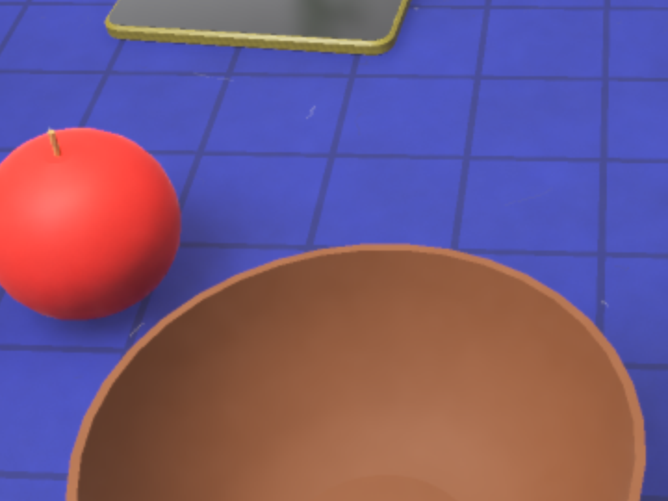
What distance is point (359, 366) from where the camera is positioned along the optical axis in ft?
1.515

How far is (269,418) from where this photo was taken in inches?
17.99

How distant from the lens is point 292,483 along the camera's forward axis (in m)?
0.453

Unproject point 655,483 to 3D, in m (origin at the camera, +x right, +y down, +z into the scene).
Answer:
(0.107, 0.078, 0.441)

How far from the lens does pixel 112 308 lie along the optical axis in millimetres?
508

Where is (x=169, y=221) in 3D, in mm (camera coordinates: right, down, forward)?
(-60, -11, 507)

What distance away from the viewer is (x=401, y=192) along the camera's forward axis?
565 mm

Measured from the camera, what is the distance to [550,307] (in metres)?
0.422

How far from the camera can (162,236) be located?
0.503 m

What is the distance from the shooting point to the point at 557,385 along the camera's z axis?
42.8cm

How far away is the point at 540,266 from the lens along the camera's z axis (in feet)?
1.715
